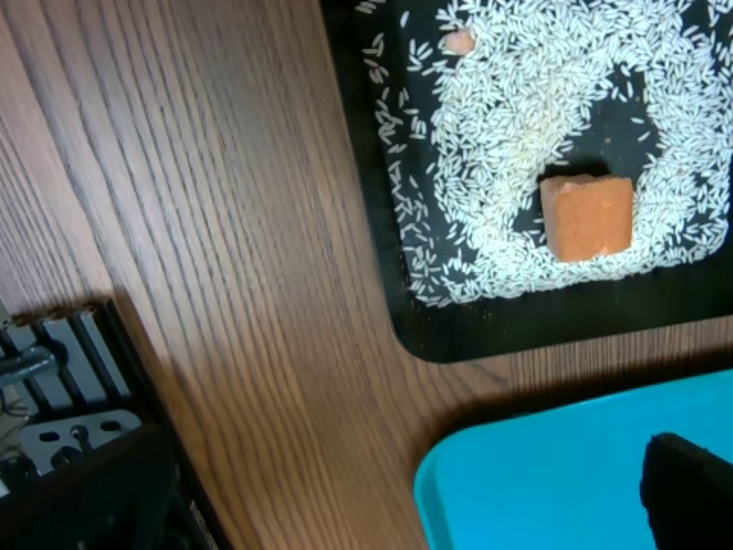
For my lab report, what is the width of the small orange food cube at column 585, row 200?
(A) 17 mm
(B) 25 mm
(C) 39 mm
(D) 11 mm
C
How long would a straight line from the small orange food cube at column 585, row 200 to the black tray at column 718, row 287 be?
(A) 103 mm
(B) 218 mm
(C) 49 mm
A
Which one is more distant from the lens: the black tray or the small orange food cube at column 585, row 200?
(A) the small orange food cube
(B) the black tray
B
